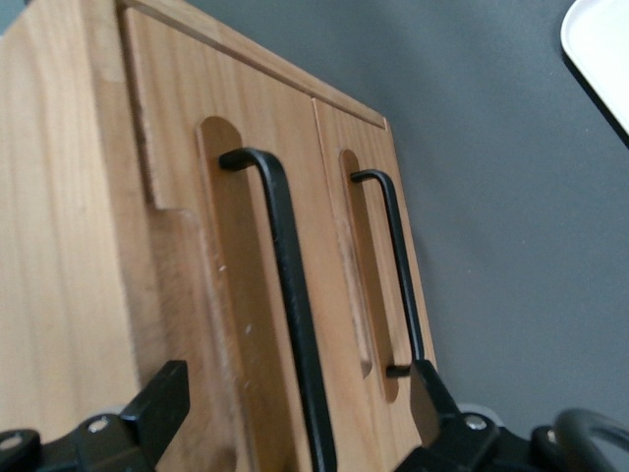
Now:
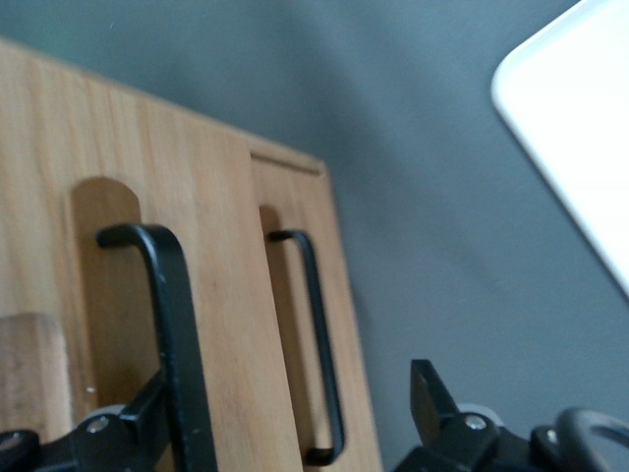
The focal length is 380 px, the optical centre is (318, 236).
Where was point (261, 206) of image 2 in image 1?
[343, 151]
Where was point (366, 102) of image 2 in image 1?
[427, 59]
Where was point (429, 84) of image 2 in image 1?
[492, 37]
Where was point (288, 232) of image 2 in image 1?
[369, 172]
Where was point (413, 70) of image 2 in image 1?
[475, 24]
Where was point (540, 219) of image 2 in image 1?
[603, 162]
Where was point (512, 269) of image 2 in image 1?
[573, 211]
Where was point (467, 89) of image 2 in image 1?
[530, 40]
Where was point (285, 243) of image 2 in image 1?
[364, 183]
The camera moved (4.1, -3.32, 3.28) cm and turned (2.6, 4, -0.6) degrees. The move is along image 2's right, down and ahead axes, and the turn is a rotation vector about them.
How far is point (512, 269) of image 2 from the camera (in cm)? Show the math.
Match in image 1: (573, 211)
Lens distortion: small
Corrected for the turn = (573, 211) rotated by (-2.6, -4, 0.6) degrees = (536, 231)
Disparity in y = 231 - 269 = -38 px
Pixels from centre = 231 - 236 = -5 px
Depth = (focal length * move down - pixels from centre * move ahead) / disparity = (380 * (-3.32) - (-5) * 3.28) / (-38) = (-1261.6 - (-16.4)) / (-38) = -1245.2 / (-38) = 32.8 cm
